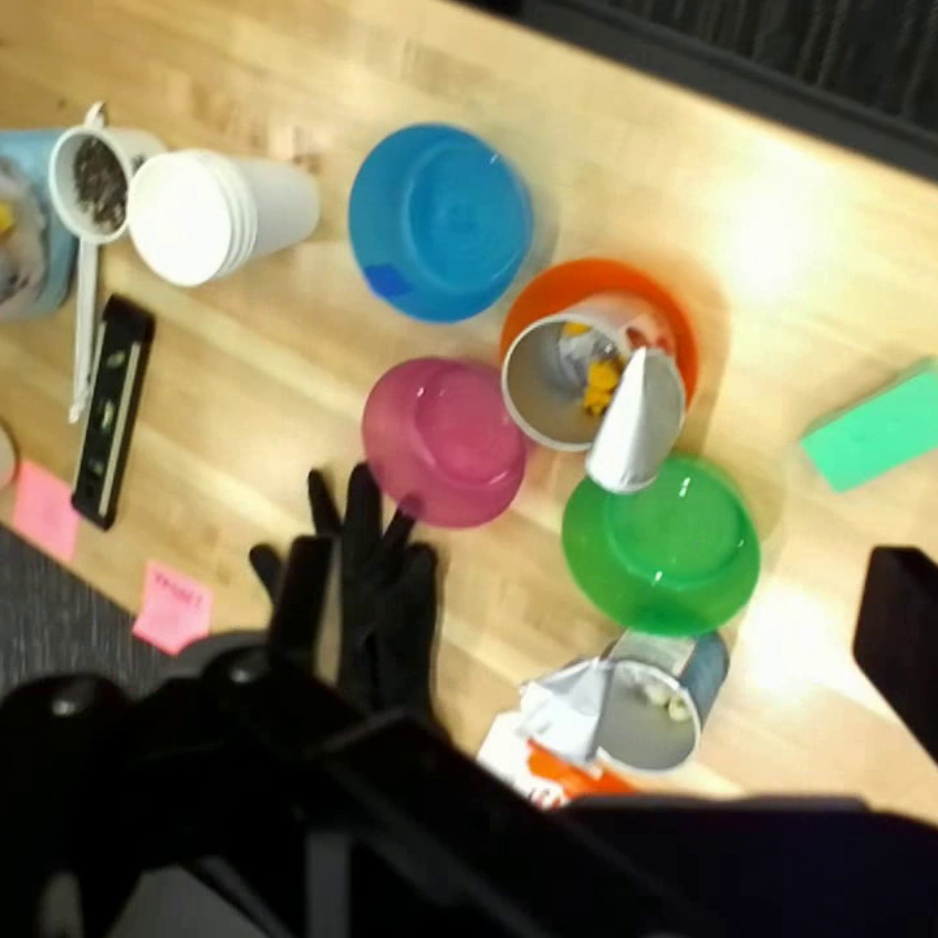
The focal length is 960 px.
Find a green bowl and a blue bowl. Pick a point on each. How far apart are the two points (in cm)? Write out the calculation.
Green bowl: at (663, 547), depth ≈ 61.5 cm
Blue bowl: at (440, 220), depth ≈ 61.8 cm
Offset across the image ≈ 25.5 cm
Depth offset = 61.8 - 61.5 = 0.3 cm
Straight-line distance = √(offset across the image² + depth offset²) = √(25.5² + 0.3²) = 25.5 cm
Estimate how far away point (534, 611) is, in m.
0.68
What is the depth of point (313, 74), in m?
0.63
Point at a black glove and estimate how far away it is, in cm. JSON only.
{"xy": [375, 586], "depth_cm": 69.6}
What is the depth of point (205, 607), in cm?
84.1
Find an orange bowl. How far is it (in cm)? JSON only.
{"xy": [603, 280], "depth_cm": 54.4}
